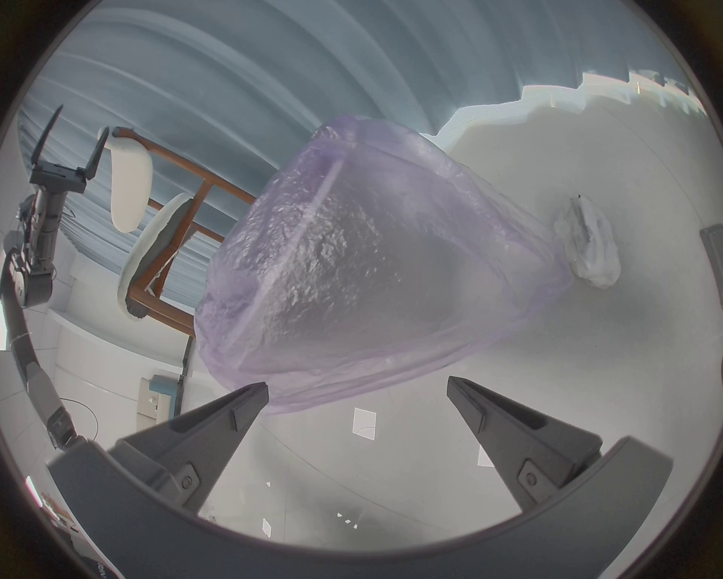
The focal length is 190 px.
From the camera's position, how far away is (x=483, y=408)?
64 mm

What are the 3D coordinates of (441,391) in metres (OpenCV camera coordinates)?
(0.105, 0.131, 0.227)

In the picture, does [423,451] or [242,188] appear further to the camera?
[242,188]

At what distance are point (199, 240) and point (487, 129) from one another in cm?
145.7

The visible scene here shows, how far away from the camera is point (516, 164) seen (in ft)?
0.831

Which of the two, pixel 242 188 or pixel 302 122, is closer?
pixel 302 122

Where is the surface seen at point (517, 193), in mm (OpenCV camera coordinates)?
(250, -156, 242)

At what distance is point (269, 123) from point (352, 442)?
0.795m

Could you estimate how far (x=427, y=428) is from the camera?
0.215m

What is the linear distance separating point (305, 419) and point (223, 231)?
0.885 metres

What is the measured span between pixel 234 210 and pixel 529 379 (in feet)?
3.309

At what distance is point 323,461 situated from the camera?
28.9 cm

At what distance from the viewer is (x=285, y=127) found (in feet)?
1.494

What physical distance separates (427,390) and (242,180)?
80.1 cm

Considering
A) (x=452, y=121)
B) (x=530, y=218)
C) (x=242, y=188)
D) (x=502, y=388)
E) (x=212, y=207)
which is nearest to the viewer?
(x=502, y=388)

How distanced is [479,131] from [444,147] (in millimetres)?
96

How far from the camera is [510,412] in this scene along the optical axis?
0.052m

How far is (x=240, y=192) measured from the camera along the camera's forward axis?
0.501 metres

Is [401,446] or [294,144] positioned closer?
[401,446]

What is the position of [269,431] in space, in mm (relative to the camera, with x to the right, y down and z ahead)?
(-249, 380, 428)

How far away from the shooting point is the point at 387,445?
0.778 feet

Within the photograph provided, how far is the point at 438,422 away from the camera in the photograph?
21.0 cm

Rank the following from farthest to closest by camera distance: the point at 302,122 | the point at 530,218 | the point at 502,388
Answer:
the point at 302,122, the point at 530,218, the point at 502,388
